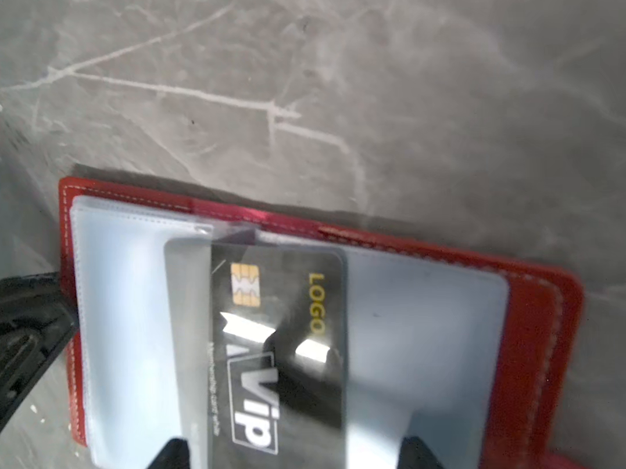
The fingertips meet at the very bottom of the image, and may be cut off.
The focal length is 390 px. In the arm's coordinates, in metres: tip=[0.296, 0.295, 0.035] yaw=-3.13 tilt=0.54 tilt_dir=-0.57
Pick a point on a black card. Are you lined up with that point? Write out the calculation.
Black card: at (281, 381)
Where the gripper would land: (308, 424)
Offset right in the image ≈ -0.007 m
Offset up in the image ≈ 0.011 m
Image right, in the arm's axes = (cos(yaw), sin(yaw)) = (cos(-3.13), sin(-3.13)) = (-1.000, -0.012)
Image up, in the arm's axes = (-sin(yaw), cos(yaw)) = (0.012, -1.000)
Move = offset right × image right + offset up × image up = -0.007 × (-1.000, -0.012) + 0.011 × (0.012, -1.000) = (0.007, -0.011) m
Goal = tip + move = (0.296, 0.295) + (0.007, -0.011) = (0.303, 0.284) m
Length of the move = √(0.007² + (-0.011)²) = 0.013 m
Lined up (within 0.02 m)? 0.013 < 0.02, so yes
